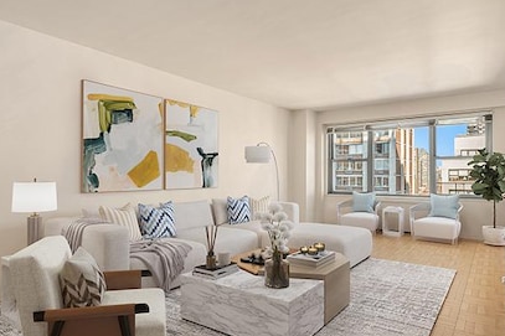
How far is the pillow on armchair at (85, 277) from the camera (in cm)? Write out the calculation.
Opposite edges: (80, 246), (80, 307)
Physical size ≈ 32.3 cm
Size in pixels = 307 - 246 = 61 px
Focal length ≈ 360 px
Depth = focal length × physical size / size in pixels = 360 × 32.3 / 61 = 190.6 cm
